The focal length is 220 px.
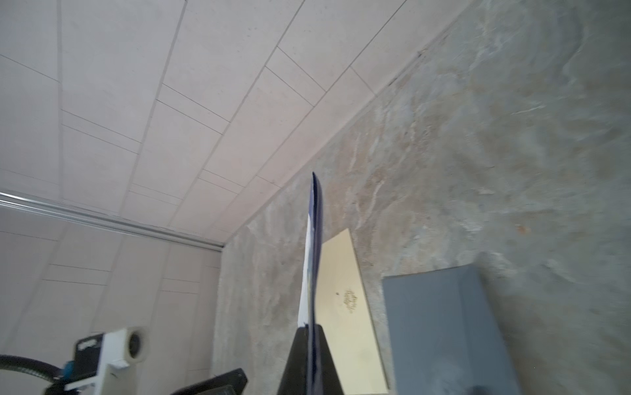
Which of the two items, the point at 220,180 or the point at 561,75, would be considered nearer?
the point at 561,75

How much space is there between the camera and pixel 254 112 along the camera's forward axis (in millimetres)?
475

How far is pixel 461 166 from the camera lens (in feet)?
0.90

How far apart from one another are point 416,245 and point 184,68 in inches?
18.43

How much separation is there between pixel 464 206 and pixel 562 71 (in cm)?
15.1

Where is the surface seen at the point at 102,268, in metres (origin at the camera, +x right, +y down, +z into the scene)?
(-0.587, 0.148, 0.645)

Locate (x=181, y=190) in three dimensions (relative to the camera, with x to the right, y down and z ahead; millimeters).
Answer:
(-350, -59, 633)

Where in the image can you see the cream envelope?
(344,290)

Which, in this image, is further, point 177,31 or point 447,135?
point 177,31

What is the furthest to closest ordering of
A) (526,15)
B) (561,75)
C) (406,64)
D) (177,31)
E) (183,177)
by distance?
(183,177), (406,64), (177,31), (526,15), (561,75)

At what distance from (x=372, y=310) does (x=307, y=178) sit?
30.9cm

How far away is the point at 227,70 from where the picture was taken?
0.40 meters

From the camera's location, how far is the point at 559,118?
0.22 metres

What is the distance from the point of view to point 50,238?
60.0cm

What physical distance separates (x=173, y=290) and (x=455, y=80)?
877 mm

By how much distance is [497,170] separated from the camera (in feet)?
0.80

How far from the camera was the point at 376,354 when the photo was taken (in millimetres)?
291

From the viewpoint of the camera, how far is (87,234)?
0.65 m

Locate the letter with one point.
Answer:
(312, 256)
